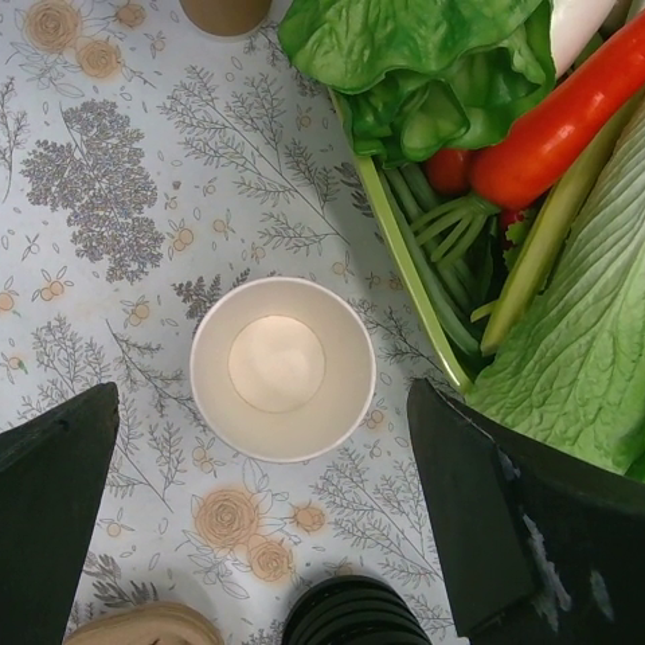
[request] how much to nudge the hand left or right for the brown pulp cup carrier located at 161,624
Answer in centimeters. Roughly is fine.
[reply] 6 left
